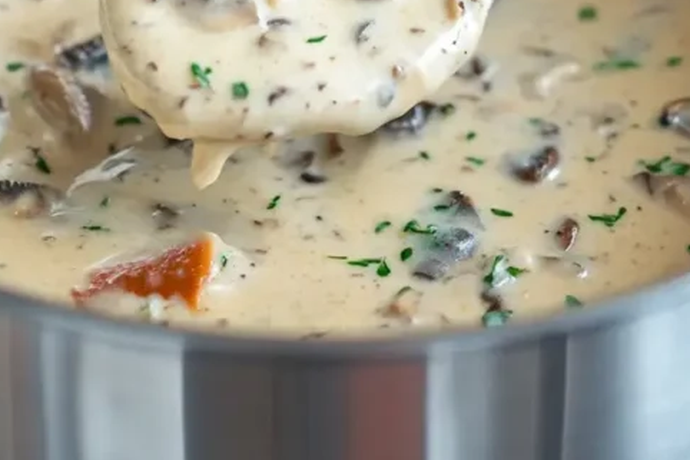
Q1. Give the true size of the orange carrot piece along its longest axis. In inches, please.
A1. 1.0 inches.

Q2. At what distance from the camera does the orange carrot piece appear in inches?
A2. 22.9 inches.

